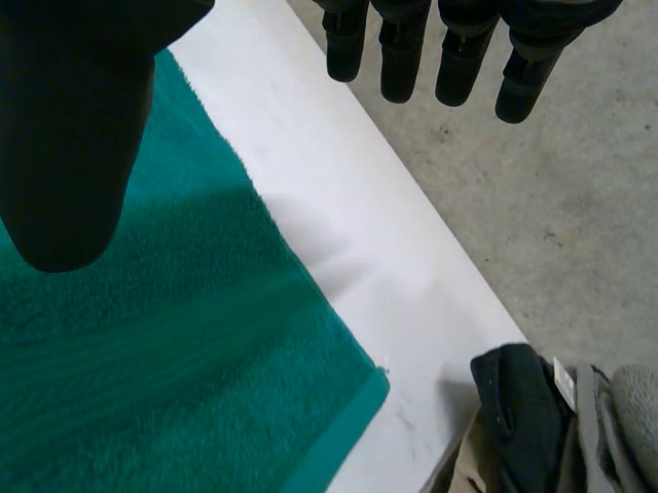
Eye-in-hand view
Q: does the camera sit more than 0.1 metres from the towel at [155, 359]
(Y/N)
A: Y.
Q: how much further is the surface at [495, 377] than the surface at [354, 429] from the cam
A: 0.058 metres.
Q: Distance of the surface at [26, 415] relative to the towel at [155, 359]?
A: 0.047 metres.
